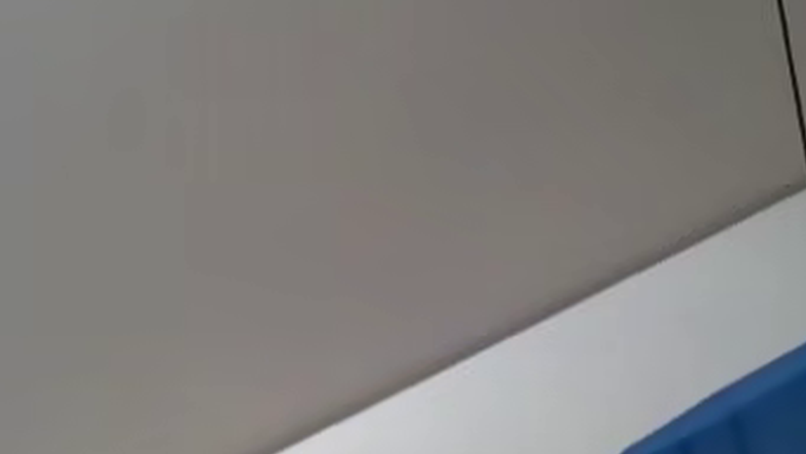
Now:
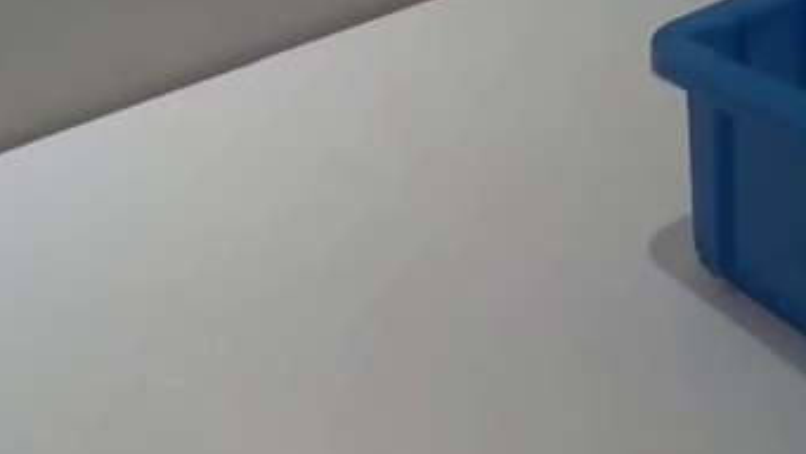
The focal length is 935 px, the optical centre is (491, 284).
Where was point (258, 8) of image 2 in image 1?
[369, 366]
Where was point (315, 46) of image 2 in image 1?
[413, 395]
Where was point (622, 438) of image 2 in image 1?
out of view
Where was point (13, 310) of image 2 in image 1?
out of view
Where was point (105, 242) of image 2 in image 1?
out of view
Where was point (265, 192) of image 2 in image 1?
out of view
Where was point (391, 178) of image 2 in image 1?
out of view
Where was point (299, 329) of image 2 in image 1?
out of view
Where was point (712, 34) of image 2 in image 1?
out of view
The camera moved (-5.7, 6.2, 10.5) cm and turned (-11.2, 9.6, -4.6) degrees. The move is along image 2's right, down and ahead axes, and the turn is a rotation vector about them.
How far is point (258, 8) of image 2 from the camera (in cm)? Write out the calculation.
Match in image 1: (369, 366)
Lens distortion: small
With the camera's turn undone = (369, 366) rotated by (11.2, -9.6, 4.6) degrees = (205, 165)
Disparity in y = 165 − 8 = 157 px
Pixels from centre = 165 − 284 = -119 px
Depth = (focal length × move down − pixels from centre × move ahead) ÷ disparity = (935 × 6.2 − (-119) × 10.5) ÷ 157 = (5797 − (-1249.5)) ÷ 157 = 7046.5 ÷ 157 = 44.9 cm
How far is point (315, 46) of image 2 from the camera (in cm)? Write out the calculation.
Match in image 1: (413, 395)
Lens distortion: small
With the camera's turn undone = (413, 395) rotated by (11.2, -9.6, 4.6) degrees = (250, 199)
Disparity in y = 199 − 46 = 153 px
Pixels from centre = 199 − 284 = -85 px
Depth = (focal length × move down − pixels from centre × move ahead) ÷ disparity = (935 × 6.2 − (-85) × 10.5) ÷ 153 = (5797 − (-892.5)) ÷ 153 = 6689.5 ÷ 153 = 43.7 cm
